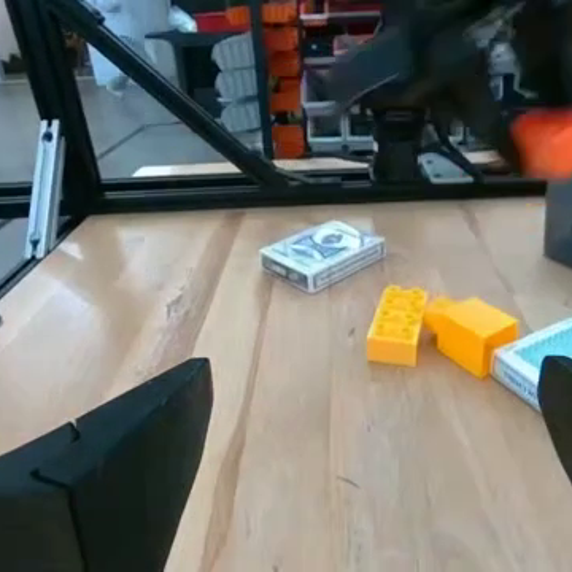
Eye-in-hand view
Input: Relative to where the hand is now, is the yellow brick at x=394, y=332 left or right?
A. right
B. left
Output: A
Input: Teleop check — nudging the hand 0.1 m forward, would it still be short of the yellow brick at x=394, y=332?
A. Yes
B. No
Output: A
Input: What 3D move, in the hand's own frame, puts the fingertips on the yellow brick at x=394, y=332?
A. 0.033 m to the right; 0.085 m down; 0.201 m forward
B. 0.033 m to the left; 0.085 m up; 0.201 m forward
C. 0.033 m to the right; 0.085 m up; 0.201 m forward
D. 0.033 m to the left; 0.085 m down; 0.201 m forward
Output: A
